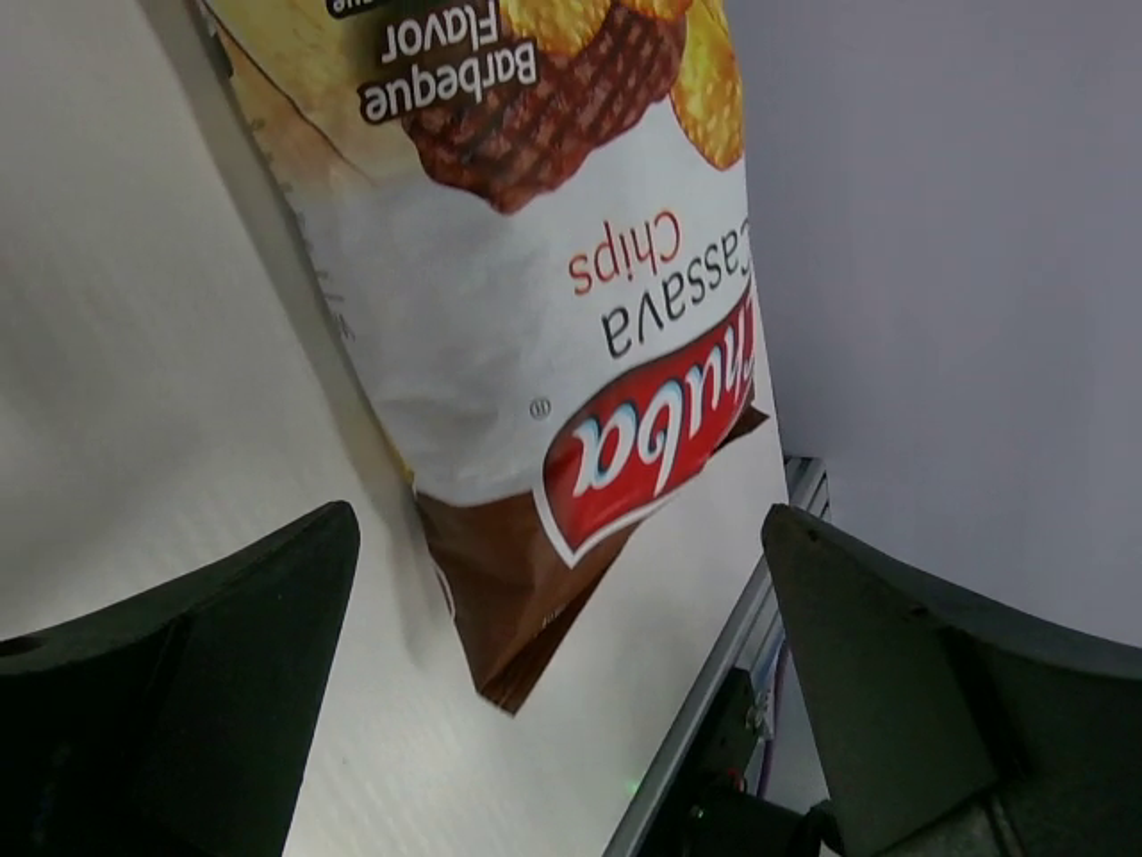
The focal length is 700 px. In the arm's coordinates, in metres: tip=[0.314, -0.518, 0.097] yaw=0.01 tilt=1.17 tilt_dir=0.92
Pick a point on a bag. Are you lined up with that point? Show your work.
Bag: at (509, 177)
Where the gripper would land if it went straight down: (330, 492)
Gap right in the image ≈ -0.002 m
Gap up in the image ≈ 0.075 m
Image right, in the arm's axes = (cos(yaw), sin(yaw)) = (cos(0.01), sin(0.01)) = (1.000, 0.010)
Image up, in the arm's axes = (-sin(yaw), cos(yaw)) = (-0.010, 1.000)
Move = gap right × image right + gap up × image up = -0.002 × (1.000, 0.010) + 0.075 × (-0.010, 1.000) = (-0.003, 0.075) m
Goal = tip + move = (0.314, -0.518) + (-0.003, 0.075) = (0.311, -0.443) m
Length of the move = √((-0.003)² + 0.075²) = 0.075 m
Lined up (within 0.02 m)? 0.075 ≥ 0.02, so no
